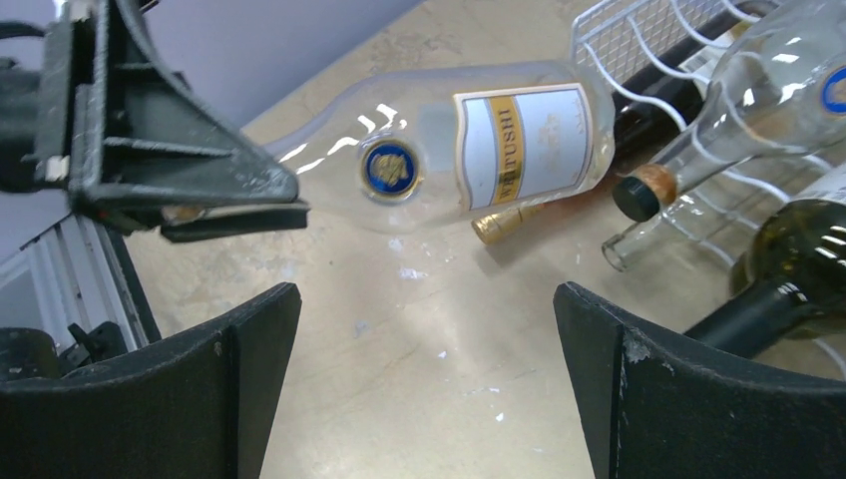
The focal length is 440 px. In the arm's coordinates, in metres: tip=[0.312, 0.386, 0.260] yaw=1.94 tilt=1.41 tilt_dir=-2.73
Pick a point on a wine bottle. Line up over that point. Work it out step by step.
Wine bottle: at (791, 294)
Spot straight below the gripper: (494, 405)
Offset right in the image ≈ 0.162 m
Offset up in the image ≈ 0.023 m
Image right, in the arm's axes = (cos(yaw), sin(yaw)) = (cos(1.94), sin(1.94)) = (-0.361, 0.933)
Image up, in the arm's axes = (-sin(yaw), cos(yaw)) = (-0.933, -0.361)
Move = offset right * image right + offset up * image up = 0.162 * (-0.361, 0.933) + 0.023 * (-0.933, -0.361) = (-0.080, 0.143) m
Goal = tip + move = (0.312, 0.386) + (-0.080, 0.143) = (0.232, 0.529) m
Length of the move = sqrt((-0.080)^2 + 0.143^2) = 0.164 m
Lined up before moving (within 0.02 m)? 0.164 >= 0.02, so no
